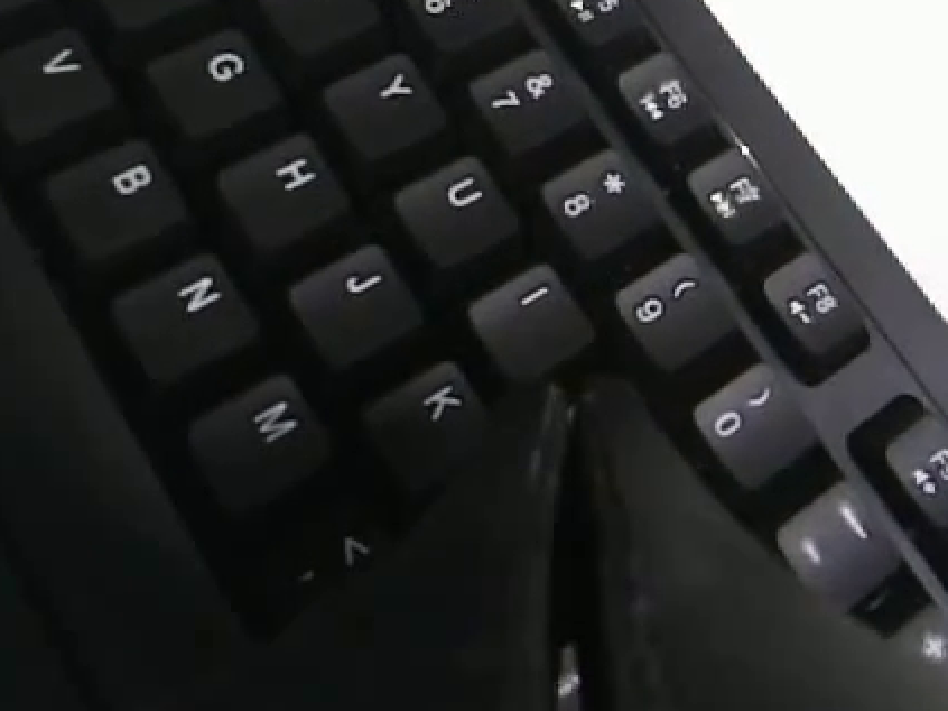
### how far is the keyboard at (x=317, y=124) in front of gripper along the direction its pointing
approx. 52 mm

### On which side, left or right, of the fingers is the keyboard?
left

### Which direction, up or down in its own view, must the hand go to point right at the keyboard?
up

